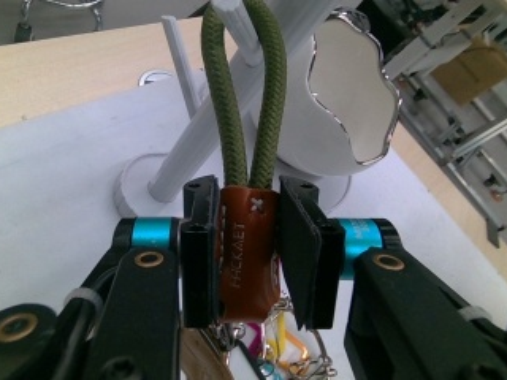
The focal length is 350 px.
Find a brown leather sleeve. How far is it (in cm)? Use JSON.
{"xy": [249, 263], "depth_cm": 9.2}
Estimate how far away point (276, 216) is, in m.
0.097
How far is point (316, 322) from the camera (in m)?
0.078
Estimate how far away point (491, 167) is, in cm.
212.0
